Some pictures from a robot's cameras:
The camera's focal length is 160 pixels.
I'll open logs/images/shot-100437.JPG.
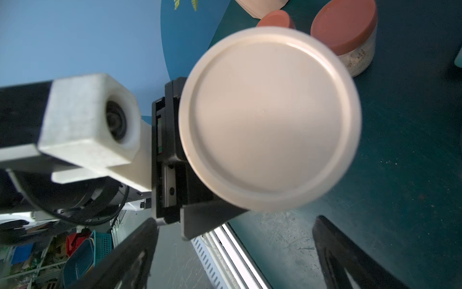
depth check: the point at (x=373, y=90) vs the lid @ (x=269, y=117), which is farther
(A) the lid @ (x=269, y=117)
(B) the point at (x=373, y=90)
B
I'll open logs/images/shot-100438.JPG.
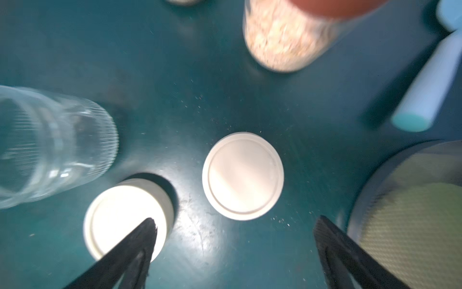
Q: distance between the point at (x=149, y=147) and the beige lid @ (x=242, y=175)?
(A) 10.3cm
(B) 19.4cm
A
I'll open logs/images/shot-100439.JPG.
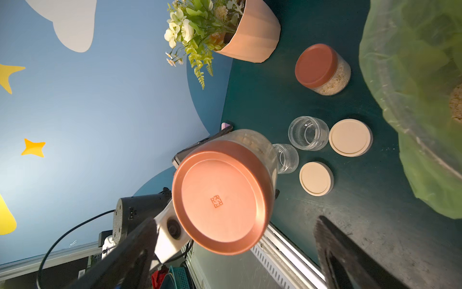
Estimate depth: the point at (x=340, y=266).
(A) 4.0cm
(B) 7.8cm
B
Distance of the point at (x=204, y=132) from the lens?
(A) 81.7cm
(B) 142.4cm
A
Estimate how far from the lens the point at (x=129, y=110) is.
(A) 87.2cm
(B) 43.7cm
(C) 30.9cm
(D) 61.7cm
D
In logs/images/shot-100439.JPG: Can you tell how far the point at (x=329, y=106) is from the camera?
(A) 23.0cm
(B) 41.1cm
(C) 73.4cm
B
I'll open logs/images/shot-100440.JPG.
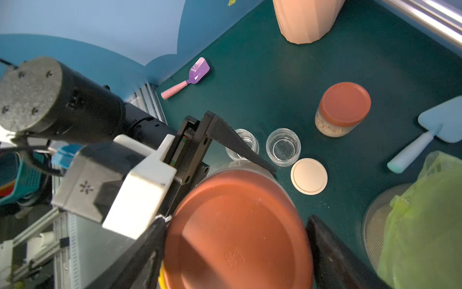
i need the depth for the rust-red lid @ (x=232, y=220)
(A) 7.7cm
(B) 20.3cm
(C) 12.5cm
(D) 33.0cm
A
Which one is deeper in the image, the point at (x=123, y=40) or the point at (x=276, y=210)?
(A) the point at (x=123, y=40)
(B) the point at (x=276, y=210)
A
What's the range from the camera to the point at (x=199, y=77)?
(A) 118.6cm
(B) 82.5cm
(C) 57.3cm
C
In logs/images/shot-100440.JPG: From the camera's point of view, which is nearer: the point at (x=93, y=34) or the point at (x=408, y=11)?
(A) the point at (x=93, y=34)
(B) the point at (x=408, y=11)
B
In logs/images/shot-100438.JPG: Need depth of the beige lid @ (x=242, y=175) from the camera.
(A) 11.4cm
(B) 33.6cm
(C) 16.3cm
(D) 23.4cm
C
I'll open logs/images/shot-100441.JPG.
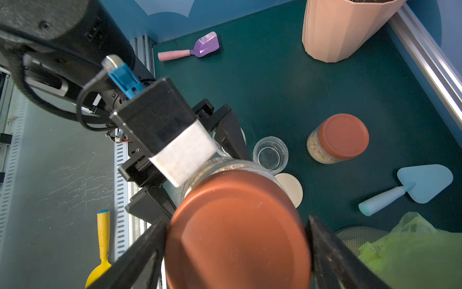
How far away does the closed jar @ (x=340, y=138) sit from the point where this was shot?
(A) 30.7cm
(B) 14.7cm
A
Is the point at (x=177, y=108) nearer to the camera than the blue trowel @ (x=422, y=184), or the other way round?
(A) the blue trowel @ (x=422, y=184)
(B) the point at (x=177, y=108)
B
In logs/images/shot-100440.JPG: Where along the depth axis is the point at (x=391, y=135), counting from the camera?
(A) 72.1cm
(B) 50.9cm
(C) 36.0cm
C
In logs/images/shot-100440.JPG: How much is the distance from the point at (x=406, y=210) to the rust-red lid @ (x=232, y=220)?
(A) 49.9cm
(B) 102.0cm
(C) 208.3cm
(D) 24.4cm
D
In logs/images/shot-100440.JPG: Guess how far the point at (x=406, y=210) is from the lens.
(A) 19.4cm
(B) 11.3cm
A
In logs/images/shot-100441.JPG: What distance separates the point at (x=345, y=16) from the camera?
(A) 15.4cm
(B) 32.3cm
B
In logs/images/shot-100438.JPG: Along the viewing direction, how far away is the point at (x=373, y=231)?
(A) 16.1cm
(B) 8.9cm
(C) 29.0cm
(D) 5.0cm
A
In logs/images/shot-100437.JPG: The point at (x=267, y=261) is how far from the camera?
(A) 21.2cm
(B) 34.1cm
B
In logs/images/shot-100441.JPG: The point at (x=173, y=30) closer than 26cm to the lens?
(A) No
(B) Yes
A
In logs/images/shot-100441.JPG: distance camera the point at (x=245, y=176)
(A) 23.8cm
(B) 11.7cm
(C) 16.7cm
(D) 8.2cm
D
